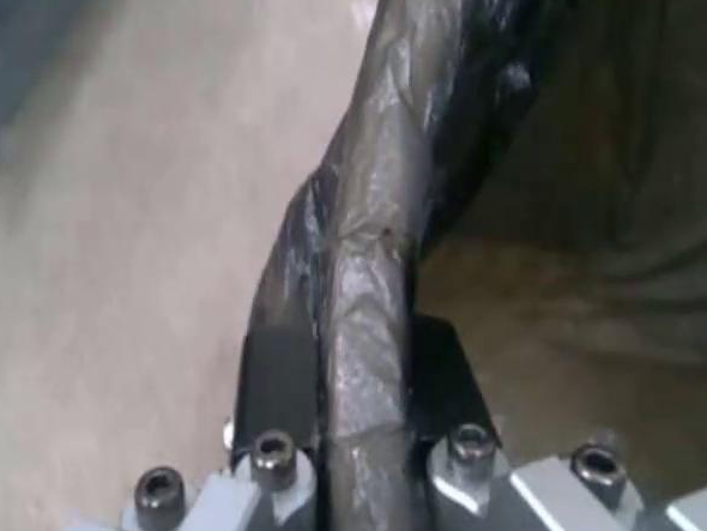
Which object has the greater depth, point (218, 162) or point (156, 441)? point (218, 162)
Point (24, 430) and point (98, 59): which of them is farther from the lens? point (98, 59)
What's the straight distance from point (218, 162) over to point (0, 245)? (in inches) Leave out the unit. 10.0
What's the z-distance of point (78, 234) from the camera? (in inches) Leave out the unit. 25.0
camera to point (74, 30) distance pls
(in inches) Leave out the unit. 32.5
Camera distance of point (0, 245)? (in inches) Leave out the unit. 24.7
